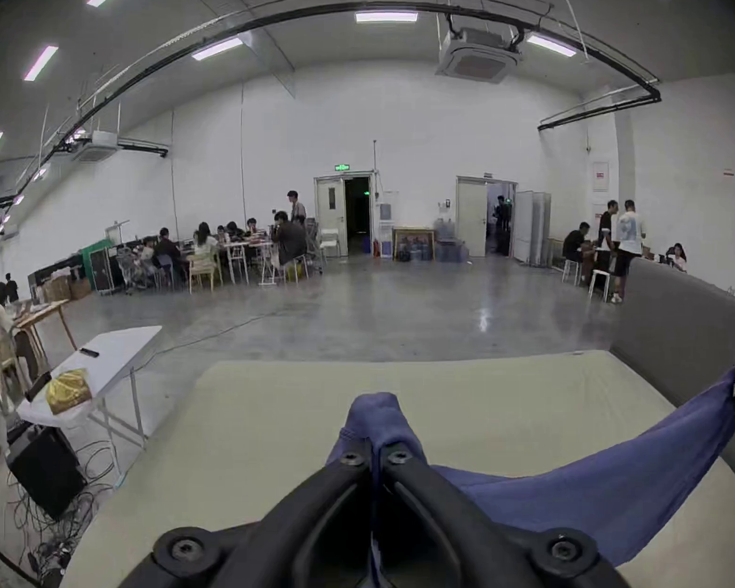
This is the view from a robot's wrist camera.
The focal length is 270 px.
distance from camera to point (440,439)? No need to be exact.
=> about 66 cm
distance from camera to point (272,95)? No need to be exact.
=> about 561 cm
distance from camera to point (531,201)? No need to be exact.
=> about 531 cm
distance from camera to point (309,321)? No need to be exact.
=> about 290 cm
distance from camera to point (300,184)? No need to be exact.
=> about 635 cm
